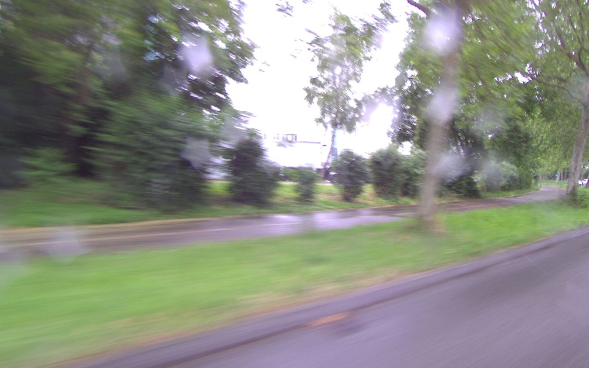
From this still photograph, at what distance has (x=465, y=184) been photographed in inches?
984

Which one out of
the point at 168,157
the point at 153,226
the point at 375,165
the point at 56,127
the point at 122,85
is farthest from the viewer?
the point at 375,165

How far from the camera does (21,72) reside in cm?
1352

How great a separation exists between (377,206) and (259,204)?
5786 millimetres

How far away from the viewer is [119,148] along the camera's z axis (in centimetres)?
1183

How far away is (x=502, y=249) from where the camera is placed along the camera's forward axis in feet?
26.3

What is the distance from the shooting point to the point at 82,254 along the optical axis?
6.54m

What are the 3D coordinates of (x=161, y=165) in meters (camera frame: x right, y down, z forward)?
(-3.89, -0.52, 11.74)

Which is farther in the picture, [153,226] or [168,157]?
[168,157]

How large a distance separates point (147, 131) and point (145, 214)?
236 cm

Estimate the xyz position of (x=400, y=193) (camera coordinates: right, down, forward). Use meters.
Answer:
(5.90, 0.51, 21.81)

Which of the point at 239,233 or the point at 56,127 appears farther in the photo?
the point at 56,127

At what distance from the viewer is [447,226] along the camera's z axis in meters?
10.1

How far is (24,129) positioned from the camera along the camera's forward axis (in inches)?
493

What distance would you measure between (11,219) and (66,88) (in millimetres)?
6396

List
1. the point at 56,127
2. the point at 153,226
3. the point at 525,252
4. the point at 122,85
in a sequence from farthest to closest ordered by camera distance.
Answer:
the point at 122,85 > the point at 56,127 > the point at 153,226 > the point at 525,252

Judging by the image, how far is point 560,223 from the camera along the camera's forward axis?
11751mm

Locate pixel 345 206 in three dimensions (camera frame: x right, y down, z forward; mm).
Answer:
(2160, 904, 16518)

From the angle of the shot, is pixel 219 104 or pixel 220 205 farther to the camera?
pixel 219 104

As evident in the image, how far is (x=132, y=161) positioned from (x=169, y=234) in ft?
11.3

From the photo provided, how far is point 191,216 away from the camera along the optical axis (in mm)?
12151

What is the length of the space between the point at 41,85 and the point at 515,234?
1464cm

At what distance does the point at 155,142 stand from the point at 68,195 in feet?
11.9
